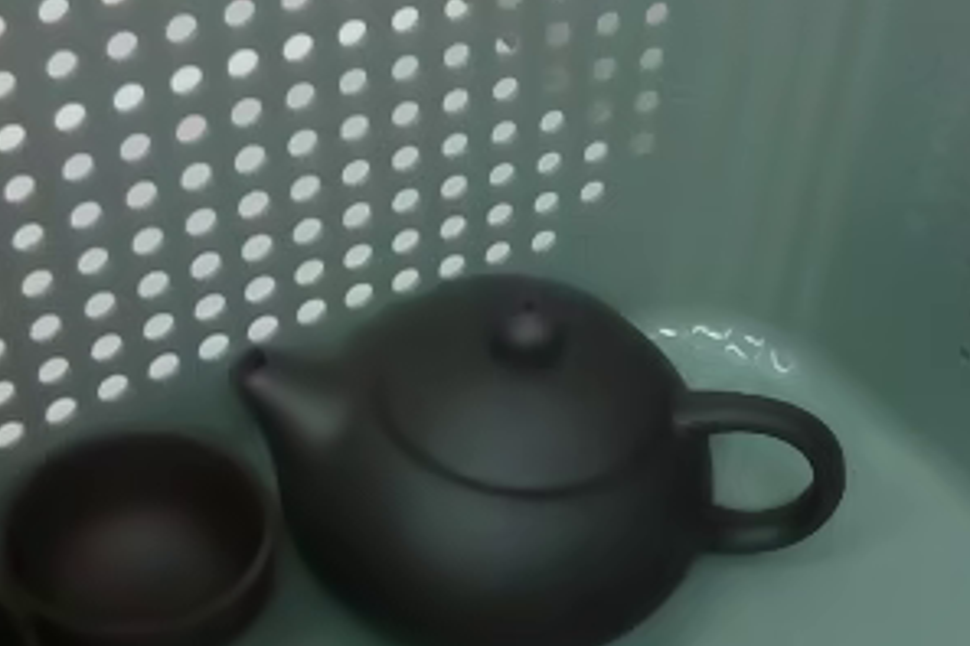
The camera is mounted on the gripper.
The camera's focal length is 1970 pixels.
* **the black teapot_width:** 0.087m.
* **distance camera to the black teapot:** 0.352m.
